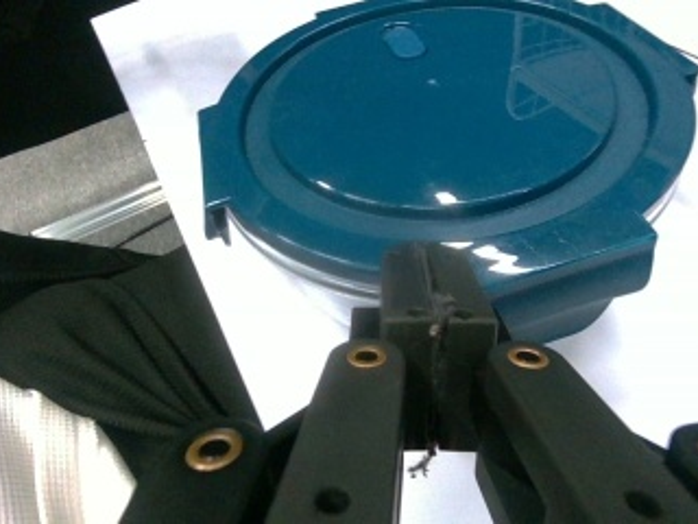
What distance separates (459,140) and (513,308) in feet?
0.160

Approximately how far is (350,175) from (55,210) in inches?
54.33

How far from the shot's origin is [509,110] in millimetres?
128

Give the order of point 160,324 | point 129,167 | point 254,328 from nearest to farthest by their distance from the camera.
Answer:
1. point 254,328
2. point 160,324
3. point 129,167

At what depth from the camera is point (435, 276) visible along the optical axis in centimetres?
8.6

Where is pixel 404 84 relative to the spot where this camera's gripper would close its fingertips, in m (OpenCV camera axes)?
(0.003, -0.063, 0.039)

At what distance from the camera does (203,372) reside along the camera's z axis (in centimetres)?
24.2

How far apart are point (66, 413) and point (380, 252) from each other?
0.195 meters

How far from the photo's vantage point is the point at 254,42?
33.0 centimetres

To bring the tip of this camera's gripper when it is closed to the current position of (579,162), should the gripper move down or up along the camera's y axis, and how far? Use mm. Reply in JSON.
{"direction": "up", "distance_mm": 29}

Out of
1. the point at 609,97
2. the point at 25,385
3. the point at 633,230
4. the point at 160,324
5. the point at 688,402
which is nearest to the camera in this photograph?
the point at 633,230

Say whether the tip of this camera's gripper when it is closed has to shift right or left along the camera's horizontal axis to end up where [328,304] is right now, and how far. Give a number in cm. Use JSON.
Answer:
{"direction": "left", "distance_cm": 2.0}

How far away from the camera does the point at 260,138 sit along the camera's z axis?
0.149m

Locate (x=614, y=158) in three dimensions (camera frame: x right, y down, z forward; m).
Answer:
(0.062, -0.024, 0.107)

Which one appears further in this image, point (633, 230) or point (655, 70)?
point (655, 70)

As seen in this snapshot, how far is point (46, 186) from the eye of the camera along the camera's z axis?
1331 mm

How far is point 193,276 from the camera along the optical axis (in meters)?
0.284

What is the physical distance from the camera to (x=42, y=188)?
4.363ft

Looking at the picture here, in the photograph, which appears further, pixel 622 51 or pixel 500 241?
pixel 622 51

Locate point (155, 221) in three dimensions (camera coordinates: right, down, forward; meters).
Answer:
(-0.474, -0.100, 1.191)

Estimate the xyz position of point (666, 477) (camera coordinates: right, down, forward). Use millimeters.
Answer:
(34, 23, 48)

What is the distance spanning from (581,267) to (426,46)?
0.107 meters

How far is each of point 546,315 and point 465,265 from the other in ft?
0.078

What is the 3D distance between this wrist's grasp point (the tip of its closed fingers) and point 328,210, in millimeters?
27

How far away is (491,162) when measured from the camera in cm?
11.1

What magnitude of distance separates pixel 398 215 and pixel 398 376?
0.164 feet

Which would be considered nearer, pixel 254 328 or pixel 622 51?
pixel 622 51
